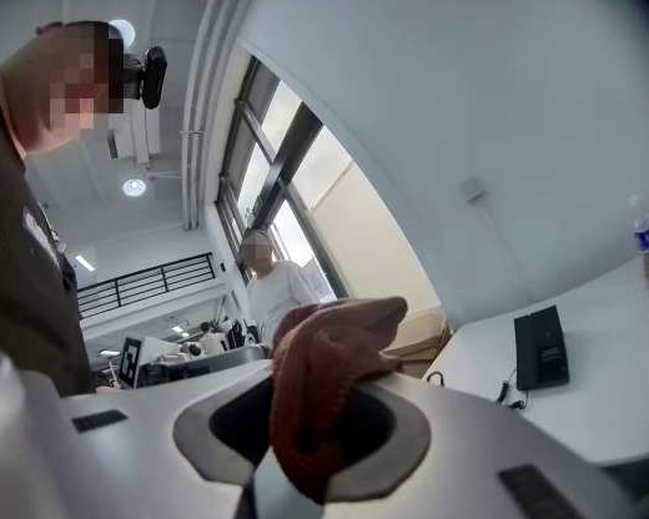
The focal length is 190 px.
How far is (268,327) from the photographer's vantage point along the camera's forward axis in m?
0.955

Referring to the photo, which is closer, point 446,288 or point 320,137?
point 446,288

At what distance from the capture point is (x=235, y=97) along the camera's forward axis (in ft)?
7.709

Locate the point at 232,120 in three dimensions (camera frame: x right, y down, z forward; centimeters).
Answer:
(-153.9, -249.5, 267.1)

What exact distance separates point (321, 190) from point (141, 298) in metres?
4.317

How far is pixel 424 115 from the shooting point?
2.241ft

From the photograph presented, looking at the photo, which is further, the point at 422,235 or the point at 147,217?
the point at 147,217

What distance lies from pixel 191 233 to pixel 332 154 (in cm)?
430.5

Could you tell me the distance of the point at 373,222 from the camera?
1.393 meters

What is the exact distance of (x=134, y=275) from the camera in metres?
2.967

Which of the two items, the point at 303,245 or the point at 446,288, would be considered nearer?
the point at 446,288

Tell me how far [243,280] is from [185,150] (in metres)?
2.836

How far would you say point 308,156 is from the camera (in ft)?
5.641

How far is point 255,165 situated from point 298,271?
7.350 feet

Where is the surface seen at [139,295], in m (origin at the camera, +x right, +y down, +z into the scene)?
(-3.975, 0.740, 2.898)

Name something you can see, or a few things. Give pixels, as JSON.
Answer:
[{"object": "phone", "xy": [542, 347]}]

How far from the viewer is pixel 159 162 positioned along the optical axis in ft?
9.552

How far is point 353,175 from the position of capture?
1.408 metres
